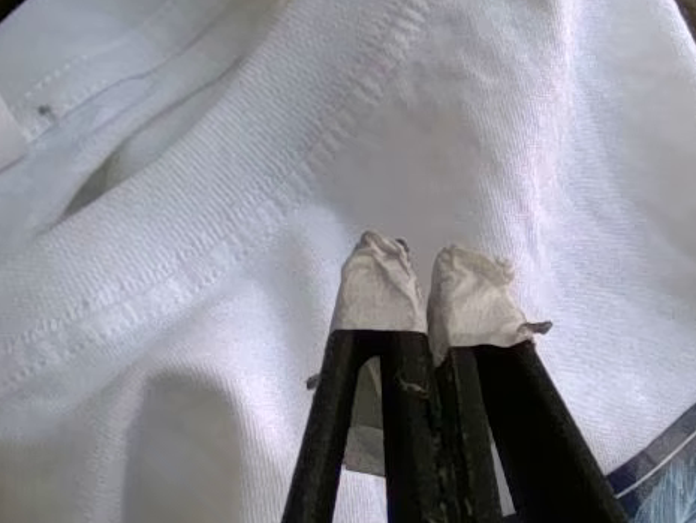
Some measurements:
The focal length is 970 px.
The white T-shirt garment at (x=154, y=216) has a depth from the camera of 173 mm.
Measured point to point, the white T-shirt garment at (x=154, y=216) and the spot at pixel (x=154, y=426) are 38 mm apart.
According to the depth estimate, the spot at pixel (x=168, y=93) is 191 mm from the camera.
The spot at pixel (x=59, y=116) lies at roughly 195 mm from the camera.
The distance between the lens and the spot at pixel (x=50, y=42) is 200 mm.
